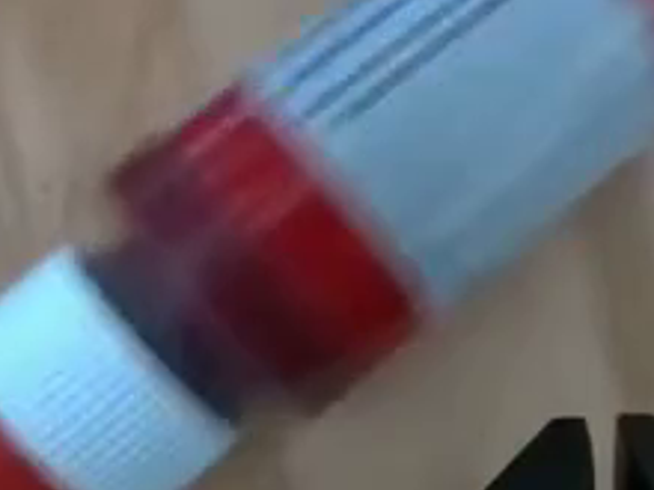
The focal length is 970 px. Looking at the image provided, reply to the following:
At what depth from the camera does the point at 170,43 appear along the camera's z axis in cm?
13.6

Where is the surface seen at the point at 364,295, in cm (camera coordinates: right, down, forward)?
(0.4, 0.5, 9.7)

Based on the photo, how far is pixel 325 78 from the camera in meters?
0.097

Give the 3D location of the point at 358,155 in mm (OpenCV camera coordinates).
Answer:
(3, -9, 95)

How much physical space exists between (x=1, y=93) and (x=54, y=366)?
0.052m

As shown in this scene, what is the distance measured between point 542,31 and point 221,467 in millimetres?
68

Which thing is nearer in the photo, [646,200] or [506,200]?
[506,200]

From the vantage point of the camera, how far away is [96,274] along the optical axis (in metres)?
0.102

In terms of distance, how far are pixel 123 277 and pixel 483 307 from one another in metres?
0.049

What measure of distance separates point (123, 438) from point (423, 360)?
0.044 meters

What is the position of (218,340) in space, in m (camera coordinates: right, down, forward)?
(-0.010, 0.009, 0.097)

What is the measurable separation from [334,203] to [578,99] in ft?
0.090

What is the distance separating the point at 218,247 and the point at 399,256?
17 mm

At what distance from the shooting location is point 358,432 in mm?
126

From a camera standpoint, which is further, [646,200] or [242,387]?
[646,200]

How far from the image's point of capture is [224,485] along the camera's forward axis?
12.6 cm

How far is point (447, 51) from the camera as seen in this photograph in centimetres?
9.5

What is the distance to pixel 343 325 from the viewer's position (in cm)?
9.8

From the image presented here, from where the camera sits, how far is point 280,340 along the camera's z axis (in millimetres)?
98

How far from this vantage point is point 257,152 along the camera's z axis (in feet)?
0.315

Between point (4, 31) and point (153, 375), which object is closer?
point (153, 375)
